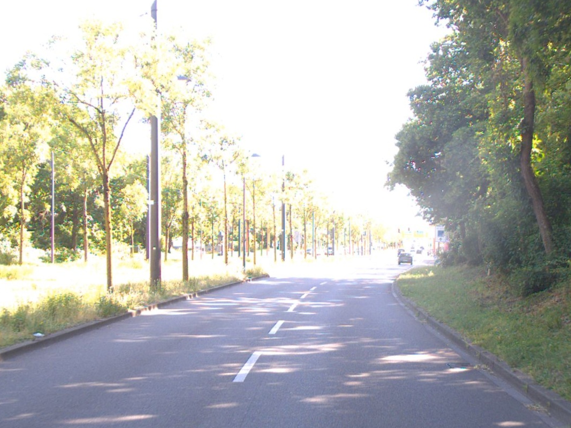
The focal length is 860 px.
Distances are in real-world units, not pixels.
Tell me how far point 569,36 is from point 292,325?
327 inches

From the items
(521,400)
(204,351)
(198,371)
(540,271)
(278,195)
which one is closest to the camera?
(521,400)

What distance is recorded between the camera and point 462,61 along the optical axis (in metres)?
19.0

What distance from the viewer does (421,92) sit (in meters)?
39.0

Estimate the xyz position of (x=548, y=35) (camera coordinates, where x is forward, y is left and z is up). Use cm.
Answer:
(1264, -388, 251)

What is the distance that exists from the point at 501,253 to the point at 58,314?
10.2 m

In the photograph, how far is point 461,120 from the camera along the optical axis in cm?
3781

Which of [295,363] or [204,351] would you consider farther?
[204,351]

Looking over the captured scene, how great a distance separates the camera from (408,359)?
12523 millimetres

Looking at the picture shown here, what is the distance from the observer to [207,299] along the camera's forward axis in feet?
86.1

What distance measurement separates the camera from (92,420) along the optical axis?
25.7 feet

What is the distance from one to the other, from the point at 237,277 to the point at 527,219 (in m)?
20.1

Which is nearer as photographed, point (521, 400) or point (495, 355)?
point (521, 400)

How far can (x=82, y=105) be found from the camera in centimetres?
2169

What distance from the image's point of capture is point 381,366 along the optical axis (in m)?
11.7

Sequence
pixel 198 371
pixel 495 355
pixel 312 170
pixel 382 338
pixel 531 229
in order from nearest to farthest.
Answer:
pixel 198 371 → pixel 495 355 → pixel 382 338 → pixel 531 229 → pixel 312 170

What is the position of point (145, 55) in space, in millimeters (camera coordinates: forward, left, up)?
(21713, 3439, 3702)

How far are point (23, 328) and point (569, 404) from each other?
950cm

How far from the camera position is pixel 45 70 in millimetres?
20436

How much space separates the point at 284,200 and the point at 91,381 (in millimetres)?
50277

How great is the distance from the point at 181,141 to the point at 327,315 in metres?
14.8

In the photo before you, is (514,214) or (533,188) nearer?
(533,188)

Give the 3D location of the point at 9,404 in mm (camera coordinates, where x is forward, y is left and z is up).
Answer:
(8626, 2706, -1788)
